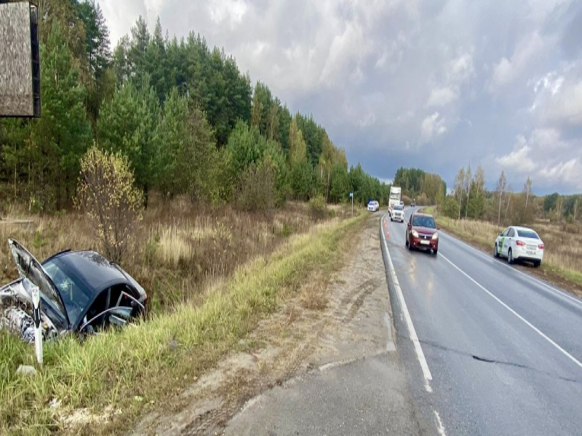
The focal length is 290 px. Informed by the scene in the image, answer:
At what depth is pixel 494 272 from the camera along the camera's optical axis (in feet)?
42.0

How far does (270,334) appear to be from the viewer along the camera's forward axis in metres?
4.88

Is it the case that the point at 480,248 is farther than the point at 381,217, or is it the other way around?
the point at 381,217

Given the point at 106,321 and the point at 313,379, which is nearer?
the point at 313,379

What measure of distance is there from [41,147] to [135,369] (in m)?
15.8

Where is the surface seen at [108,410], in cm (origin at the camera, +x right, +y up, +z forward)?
(-177, -187, 284)

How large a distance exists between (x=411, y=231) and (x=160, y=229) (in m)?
12.9

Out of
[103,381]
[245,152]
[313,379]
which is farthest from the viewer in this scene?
[245,152]

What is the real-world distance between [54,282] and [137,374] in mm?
3203

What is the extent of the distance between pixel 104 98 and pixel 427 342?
924 inches

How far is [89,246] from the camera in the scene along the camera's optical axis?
32.2 ft

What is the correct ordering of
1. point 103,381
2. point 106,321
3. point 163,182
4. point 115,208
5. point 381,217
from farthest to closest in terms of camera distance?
point 381,217, point 163,182, point 115,208, point 106,321, point 103,381

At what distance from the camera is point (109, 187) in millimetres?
8289

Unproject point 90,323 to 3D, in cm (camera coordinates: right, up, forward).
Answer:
(-336, -177, 491)

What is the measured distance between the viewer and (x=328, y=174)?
69000 millimetres

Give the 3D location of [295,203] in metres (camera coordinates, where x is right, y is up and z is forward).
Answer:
(0.69, 2.14, 43.72)

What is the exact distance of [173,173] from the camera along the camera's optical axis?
21359mm

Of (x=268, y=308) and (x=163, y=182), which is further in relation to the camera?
(x=163, y=182)

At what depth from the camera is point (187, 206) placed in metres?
21.0

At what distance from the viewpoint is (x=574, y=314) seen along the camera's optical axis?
8.08 meters

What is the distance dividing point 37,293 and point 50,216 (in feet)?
41.2

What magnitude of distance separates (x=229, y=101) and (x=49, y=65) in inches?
1461

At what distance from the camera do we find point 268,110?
64812mm
